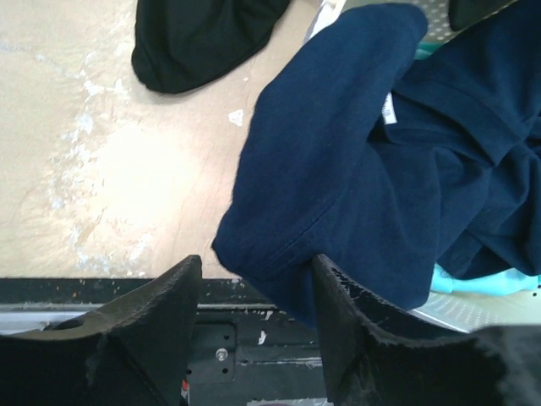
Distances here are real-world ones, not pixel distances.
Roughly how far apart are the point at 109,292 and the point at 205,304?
0.343 feet

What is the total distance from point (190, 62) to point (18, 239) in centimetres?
25.5

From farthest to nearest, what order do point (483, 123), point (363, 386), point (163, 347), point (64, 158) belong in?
point (64, 158) > point (483, 123) > point (163, 347) > point (363, 386)

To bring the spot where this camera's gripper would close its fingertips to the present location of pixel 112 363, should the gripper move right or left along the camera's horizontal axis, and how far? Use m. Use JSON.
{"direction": "left", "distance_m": 0.025}

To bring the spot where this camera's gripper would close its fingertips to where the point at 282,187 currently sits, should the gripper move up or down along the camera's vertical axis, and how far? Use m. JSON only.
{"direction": "up", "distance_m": 0.032}

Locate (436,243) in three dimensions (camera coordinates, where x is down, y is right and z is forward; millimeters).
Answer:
(26, 112, 226)

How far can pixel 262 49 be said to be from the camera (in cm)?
35.1

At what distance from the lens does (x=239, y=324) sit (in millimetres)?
376

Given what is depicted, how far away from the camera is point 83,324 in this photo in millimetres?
73

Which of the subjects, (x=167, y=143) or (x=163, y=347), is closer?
(x=163, y=347)

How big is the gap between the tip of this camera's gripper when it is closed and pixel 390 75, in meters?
0.108

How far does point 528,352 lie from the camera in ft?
0.105

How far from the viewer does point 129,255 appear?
35.3 cm

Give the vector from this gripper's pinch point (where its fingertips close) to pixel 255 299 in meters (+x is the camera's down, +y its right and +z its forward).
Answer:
(0.082, -0.014, 0.229)

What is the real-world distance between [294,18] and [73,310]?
15.48 inches

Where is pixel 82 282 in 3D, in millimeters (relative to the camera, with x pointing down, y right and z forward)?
(82, -207, 350)

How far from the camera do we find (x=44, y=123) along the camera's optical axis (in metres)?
0.327

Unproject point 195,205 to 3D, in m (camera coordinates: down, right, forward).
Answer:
(0.000, -0.086, 0.358)

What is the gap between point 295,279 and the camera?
0.137 m

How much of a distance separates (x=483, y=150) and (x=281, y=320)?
269 mm

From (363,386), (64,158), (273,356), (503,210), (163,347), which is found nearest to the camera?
(363,386)

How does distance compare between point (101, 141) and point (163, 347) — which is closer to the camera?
point (163, 347)

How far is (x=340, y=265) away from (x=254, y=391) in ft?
0.973

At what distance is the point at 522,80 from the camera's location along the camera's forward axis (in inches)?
9.42

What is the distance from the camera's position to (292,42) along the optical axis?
35.4cm

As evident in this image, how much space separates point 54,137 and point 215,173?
0.165 m
